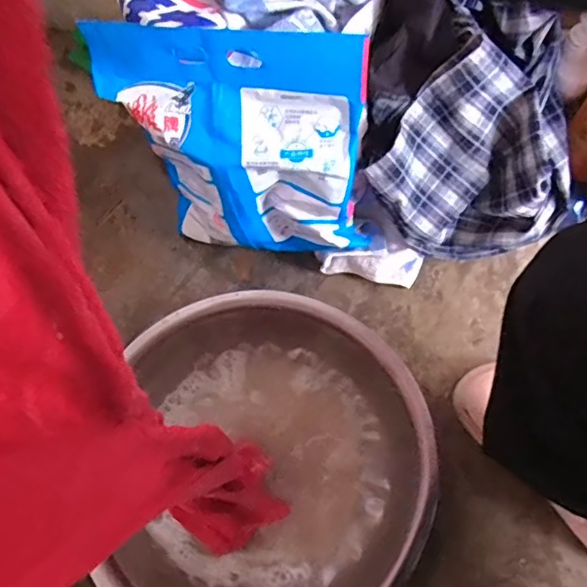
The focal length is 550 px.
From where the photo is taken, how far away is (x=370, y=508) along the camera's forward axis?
23.82 inches

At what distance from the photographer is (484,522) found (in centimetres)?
61.8

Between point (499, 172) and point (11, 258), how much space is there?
0.568 meters

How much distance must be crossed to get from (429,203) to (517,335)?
282 millimetres

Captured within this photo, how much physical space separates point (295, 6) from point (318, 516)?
0.564 m

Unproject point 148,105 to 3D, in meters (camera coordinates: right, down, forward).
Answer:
(-0.143, -0.186, 0.542)

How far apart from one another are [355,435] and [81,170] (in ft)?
1.682

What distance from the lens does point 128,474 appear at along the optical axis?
0.327 metres

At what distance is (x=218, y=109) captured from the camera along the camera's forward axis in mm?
534

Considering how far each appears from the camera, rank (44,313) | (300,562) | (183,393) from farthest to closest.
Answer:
(183,393) → (300,562) → (44,313)

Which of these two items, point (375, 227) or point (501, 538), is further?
point (375, 227)

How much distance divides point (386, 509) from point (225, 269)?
0.352 m

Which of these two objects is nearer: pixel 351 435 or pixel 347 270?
pixel 351 435

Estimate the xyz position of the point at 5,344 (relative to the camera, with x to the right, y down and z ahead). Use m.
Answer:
(-0.118, 0.021, 0.224)

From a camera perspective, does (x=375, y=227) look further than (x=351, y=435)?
Yes

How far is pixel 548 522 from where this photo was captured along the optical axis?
611 mm

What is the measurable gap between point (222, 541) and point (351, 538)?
0.454 ft

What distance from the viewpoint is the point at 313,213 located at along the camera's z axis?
61.7 cm

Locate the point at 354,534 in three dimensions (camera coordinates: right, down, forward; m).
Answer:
(0.066, 0.261, 0.595)

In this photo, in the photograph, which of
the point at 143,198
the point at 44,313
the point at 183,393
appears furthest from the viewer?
the point at 143,198

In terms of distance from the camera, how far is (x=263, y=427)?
0.637 meters

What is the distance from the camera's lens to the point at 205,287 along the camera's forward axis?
2.333 ft

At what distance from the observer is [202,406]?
64.1 cm
